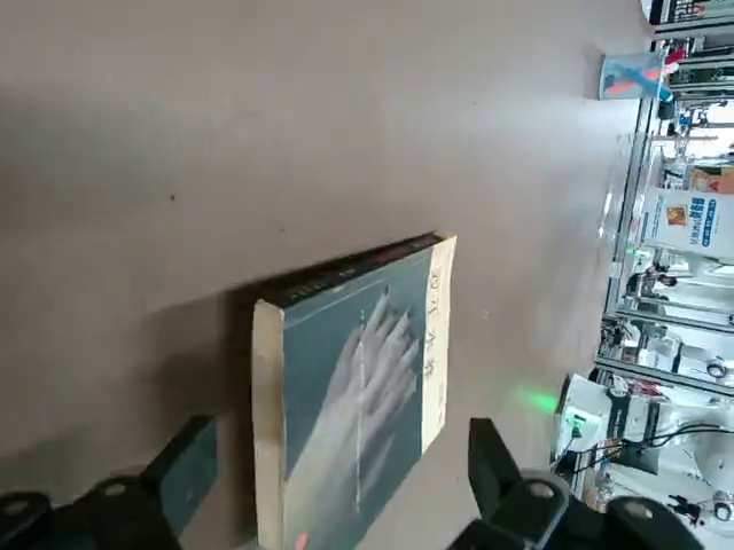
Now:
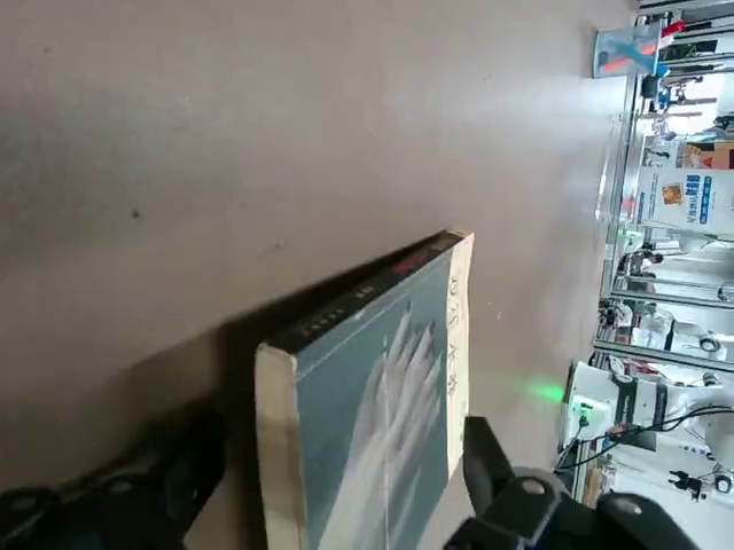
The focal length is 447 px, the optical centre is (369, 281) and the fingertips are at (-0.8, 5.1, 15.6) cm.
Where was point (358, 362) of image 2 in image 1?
[336, 326]
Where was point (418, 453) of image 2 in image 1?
[391, 420]
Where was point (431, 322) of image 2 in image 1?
[410, 308]
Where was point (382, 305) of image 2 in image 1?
[361, 284]
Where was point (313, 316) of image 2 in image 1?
[301, 285]
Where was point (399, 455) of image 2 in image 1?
[372, 417]
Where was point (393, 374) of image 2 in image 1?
[370, 344]
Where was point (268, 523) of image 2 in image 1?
[256, 442]
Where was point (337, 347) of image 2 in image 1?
[319, 311]
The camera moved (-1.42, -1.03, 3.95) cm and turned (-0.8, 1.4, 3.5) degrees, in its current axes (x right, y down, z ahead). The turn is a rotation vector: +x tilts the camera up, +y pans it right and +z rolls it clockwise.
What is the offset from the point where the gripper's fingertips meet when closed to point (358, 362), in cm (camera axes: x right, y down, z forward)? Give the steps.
In image 1: (336, 326)
Lens distortion: small
With the camera's turn undone = (336, 326) rotated by (0.8, -1.4, -3.5) degrees = (328, 322)
Shift in y = 322 - 362 = -40 px
Pixels from centre = 322 - 281 = 41 px
Depth = (focal length · move down - pixels from centre · move ahead) / shift = (447 · (-1.03) - 41 · 3.95) / (-40) = (-460.41 - 161.95) / (-40) = -622.36 / (-40) = 15.6 cm
Right of the camera = (x - centre x) · depth / focal length = (358 - 369) · 15.6 / 447 = -0.4 cm
Down from the camera = (y - centre y) · depth / focal length = (362 - 281) · 15.6 / 447 = 2.8 cm
From the fingertips = (right, down, depth) - fingertips = (-0.4, 2.8, 15.6) - (-0.8, 5.1, 15.6) = (0.4, -2.3, 0.0) cm
Between the fingers? no
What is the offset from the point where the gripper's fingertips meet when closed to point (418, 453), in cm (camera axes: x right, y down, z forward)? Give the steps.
In image 1: (391, 420)
Lens distortion: small
With the camera's turn undone = (391, 420) rotated by (0.8, -1.4, -3.5) degrees = (388, 412)
Shift in y = 412 - 453 = -41 px
Pixels from centre = 412 - 281 = 131 px
Depth = (focal length · move down - pixels from centre · move ahead) / shift = (447 · (-1.03) - 131 · 3.95) / (-41) = (-460.41 - 517.45) / (-41) = -977.86 / (-41) = 23.9 cm
Right of the camera = (x - centre x) · depth / focal length = (418 - 369) · 23.9 / 447 = 2.6 cm
Down from the camera = (y - centre y) · depth / focal length = (453 - 281) · 23.9 / 447 = 9.2 cm
From the fingertips = (right, down, depth) - fingertips = (2.6, 9.2, 23.9) - (-0.8, 5.1, 15.6) = (3.4, 4.1, 8.3) cm
Between the fingers? no
